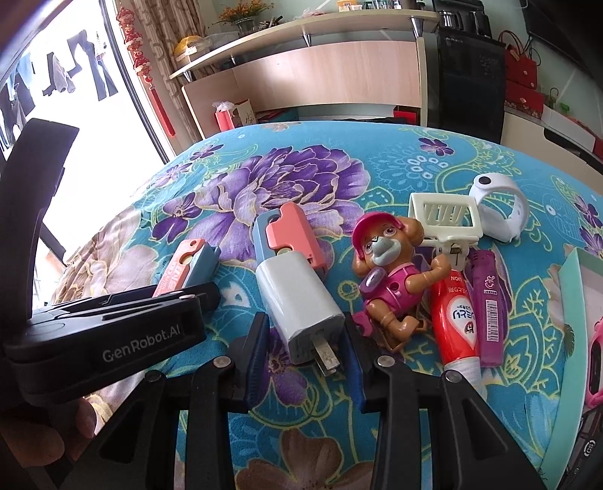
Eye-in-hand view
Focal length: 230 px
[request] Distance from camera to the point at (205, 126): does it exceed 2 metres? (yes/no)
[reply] No
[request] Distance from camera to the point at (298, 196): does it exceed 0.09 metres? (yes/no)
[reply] Yes
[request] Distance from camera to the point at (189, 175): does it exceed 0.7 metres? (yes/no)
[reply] No
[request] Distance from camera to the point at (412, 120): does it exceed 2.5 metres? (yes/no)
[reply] No
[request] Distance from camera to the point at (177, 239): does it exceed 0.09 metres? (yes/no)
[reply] Yes
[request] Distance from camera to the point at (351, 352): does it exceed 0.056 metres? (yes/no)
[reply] Yes
